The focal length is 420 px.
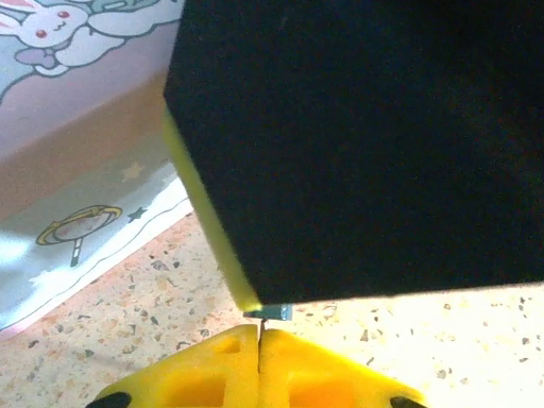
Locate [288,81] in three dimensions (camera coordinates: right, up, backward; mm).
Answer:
(2, 13, -44)

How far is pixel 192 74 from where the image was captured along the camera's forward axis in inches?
2.41

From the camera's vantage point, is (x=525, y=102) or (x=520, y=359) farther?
(x=520, y=359)

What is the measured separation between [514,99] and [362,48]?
0.013 metres

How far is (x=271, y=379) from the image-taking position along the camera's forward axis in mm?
68

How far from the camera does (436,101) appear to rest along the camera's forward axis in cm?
3.3

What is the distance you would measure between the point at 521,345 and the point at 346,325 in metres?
0.059

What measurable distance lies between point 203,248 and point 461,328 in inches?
3.55

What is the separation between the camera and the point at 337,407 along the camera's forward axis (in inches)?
2.93

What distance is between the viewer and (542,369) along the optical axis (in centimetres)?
13.7

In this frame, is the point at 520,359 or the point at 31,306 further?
the point at 520,359

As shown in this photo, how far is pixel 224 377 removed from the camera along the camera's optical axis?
0.232ft

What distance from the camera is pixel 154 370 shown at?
0.071m

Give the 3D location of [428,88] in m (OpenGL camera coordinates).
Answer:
(0.013, 0.009, -0.034)

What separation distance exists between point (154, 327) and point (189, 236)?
0.105 ft

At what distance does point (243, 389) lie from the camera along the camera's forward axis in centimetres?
6.6

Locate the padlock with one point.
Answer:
(273, 312)

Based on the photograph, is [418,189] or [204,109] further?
[204,109]
